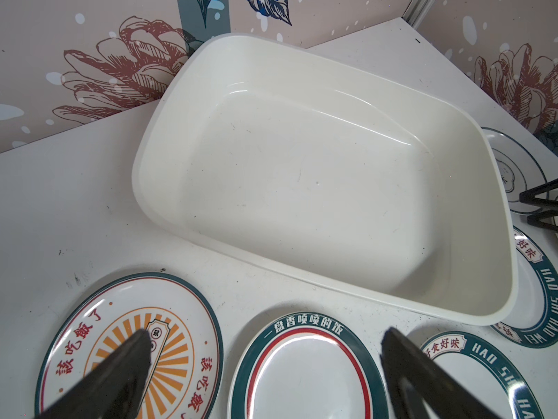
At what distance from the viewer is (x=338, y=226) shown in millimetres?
367

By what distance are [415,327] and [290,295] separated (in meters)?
0.179

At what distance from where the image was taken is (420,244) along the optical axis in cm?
38.5

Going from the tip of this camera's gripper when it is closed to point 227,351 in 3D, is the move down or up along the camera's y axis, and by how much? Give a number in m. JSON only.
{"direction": "down", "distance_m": 0.109}

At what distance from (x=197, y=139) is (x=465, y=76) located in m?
0.658

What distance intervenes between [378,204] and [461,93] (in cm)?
39.9

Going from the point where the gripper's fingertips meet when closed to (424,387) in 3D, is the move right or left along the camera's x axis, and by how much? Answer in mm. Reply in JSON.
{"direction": "right", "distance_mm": 50}

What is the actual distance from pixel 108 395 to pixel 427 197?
47.1 cm

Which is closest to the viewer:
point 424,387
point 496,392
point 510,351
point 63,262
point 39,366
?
point 424,387

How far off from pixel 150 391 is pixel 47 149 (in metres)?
0.340

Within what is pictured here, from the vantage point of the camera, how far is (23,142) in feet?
1.085

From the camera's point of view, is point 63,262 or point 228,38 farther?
point 228,38

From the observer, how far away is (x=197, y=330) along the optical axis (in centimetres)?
27.5

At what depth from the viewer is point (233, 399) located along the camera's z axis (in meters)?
0.252

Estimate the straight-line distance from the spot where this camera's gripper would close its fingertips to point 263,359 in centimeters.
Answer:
21.3

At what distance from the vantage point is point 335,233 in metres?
0.361

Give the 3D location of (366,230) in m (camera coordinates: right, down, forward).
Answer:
(0.134, 0.030, 0.374)

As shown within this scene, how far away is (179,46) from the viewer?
372mm

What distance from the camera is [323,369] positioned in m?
0.288

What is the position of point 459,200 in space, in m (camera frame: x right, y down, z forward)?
(0.281, -0.013, 0.387)

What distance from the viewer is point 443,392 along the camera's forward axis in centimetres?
6.8

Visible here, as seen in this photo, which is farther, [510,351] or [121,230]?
[510,351]

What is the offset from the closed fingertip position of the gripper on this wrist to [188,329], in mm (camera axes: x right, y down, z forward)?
(-101, 83, 180)

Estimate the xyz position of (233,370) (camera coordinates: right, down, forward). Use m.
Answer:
(-0.054, 0.174, 0.274)

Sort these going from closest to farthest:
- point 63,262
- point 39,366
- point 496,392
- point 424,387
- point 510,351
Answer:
point 424,387 < point 39,366 < point 63,262 < point 496,392 < point 510,351

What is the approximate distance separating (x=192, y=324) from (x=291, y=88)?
37.8 cm

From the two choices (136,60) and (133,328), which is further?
(136,60)
